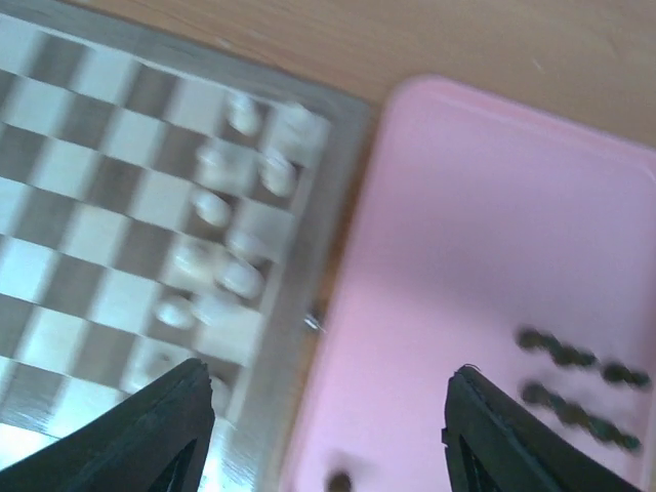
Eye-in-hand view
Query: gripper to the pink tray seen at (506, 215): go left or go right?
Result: right
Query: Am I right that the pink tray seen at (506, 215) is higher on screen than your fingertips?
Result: yes
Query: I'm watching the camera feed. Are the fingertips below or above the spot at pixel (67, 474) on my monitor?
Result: above
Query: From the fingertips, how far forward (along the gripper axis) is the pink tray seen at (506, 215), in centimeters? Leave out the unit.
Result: 19.1
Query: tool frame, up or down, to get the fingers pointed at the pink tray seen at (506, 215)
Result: down
